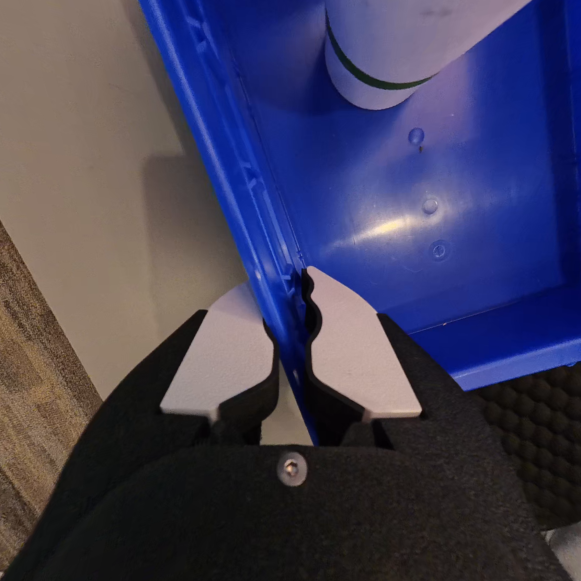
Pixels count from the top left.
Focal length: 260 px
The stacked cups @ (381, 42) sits 0.088 m from the camera.
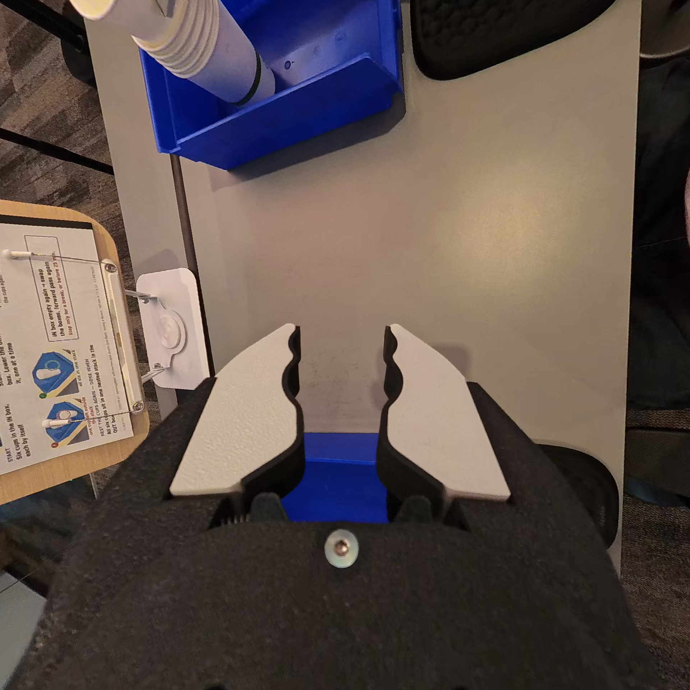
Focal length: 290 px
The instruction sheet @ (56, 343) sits 0.357 m from the camera.
